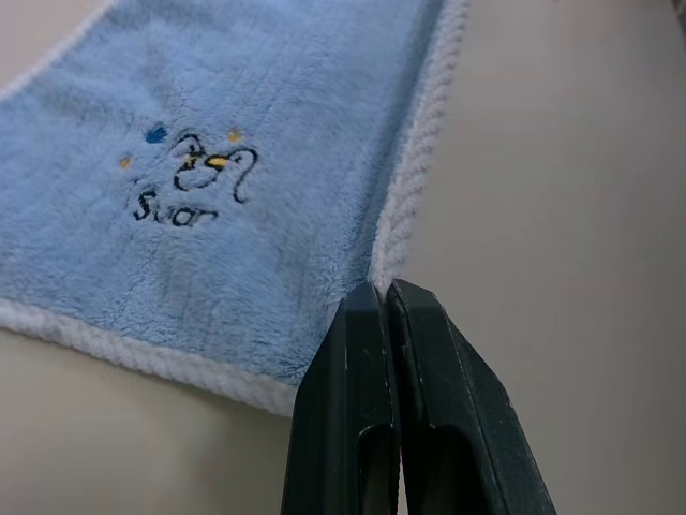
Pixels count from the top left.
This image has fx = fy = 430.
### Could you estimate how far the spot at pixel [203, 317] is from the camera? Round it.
11 centimetres

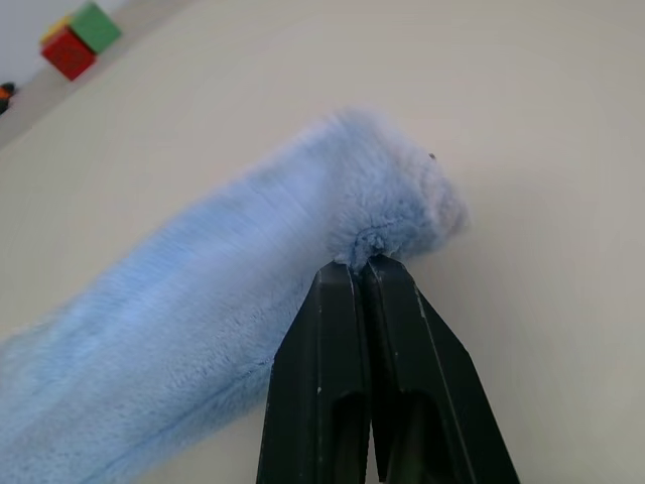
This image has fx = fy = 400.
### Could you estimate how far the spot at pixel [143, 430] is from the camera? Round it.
11 centimetres

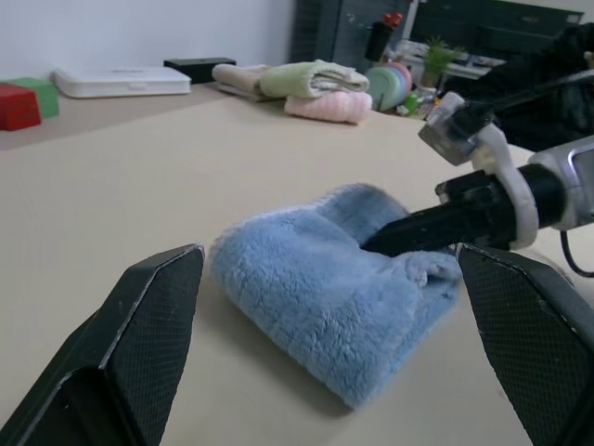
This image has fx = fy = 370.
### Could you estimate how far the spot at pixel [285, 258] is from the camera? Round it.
20 centimetres

